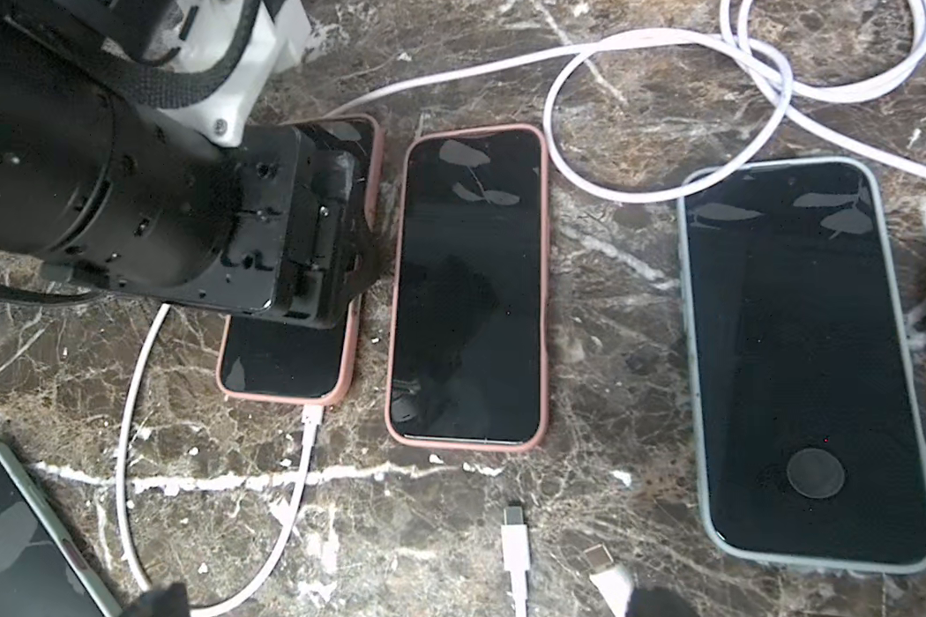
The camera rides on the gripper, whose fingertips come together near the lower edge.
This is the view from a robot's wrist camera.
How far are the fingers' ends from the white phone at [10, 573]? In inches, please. I'd put it at 12.3 inches.
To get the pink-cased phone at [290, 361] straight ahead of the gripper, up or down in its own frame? Move down.
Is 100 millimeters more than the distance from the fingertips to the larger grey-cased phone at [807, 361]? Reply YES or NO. NO
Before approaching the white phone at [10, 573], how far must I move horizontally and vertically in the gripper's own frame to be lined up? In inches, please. The gripper should go 8.1 inches left and 7.2 inches down.
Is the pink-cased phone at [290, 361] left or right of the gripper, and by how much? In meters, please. That's 0.056 meters left.
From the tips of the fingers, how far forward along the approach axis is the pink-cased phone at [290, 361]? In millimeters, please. Something like 189 millimeters.
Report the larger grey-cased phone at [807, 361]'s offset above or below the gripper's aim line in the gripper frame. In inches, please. The gripper should go 1.8 inches down.
